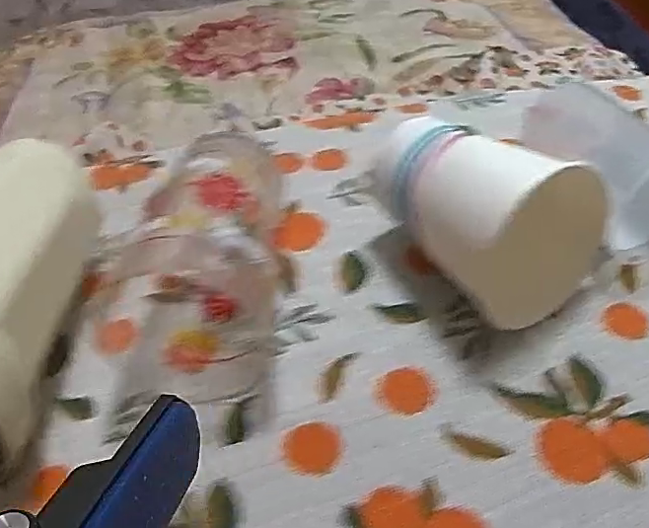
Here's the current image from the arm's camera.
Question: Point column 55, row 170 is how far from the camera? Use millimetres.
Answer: 253 mm

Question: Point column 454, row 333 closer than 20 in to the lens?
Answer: yep

